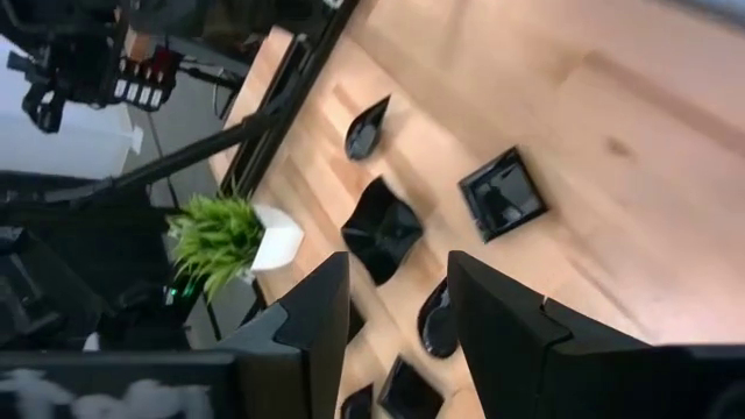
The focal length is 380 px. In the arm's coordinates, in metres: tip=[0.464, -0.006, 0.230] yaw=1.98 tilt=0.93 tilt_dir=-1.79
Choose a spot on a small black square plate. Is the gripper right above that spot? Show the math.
Small black square plate: at (505, 203)
Spot straight below the gripper: (626, 262)
Gap right in the picture: about -0.084 m
Gap up in the picture: about 0.051 m
Picture right, in the arm's axes = (cos(yaw), sin(yaw)) = (cos(1.98), sin(1.98)) = (-0.398, 0.917)
Picture up, in the arm's axes = (-sin(yaw), cos(yaw)) = (-0.917, -0.398)
Move = gap right * picture right + gap up * picture up = -0.084 * (-0.398, 0.917) + 0.051 * (-0.917, -0.398) = (-0.013, -0.097) m
Goal = tip + move = (0.464, -0.006) + (-0.013, -0.097) = (0.451, -0.103) m
Length of the move = sqrt((-0.013)^2 + (-0.097)^2) = 0.098 m
Lined up (within 0.02 m)? 0.098 >= 0.02, so no
